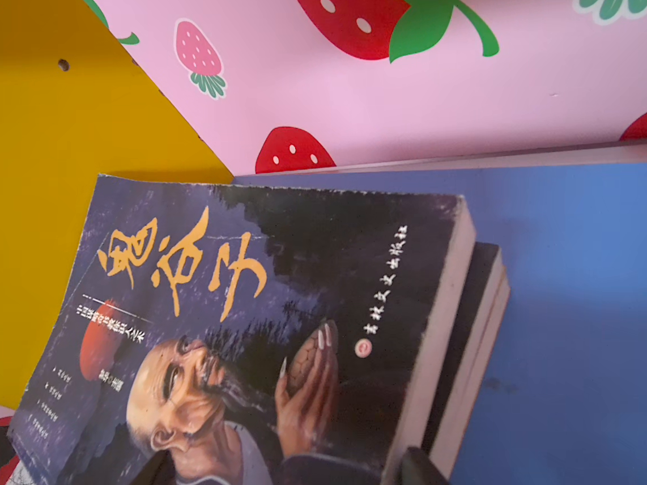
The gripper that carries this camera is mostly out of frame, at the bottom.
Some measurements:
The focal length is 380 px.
How far must I translate sideways so my jaws align with the dark portrait book seen at (248, 336)? Reply in plain English.
Approximately 1.1 cm left.
How far away along the pointing direction is the dark portrait book seen at (248, 336) from the gripper fingertips? Reply in plain English.
That'd be 3.7 cm.
From what the wrist cam shows, up or down to be dead-on the dark portrait book seen at (248, 336)? Reply in plain English.
The gripper should go up.
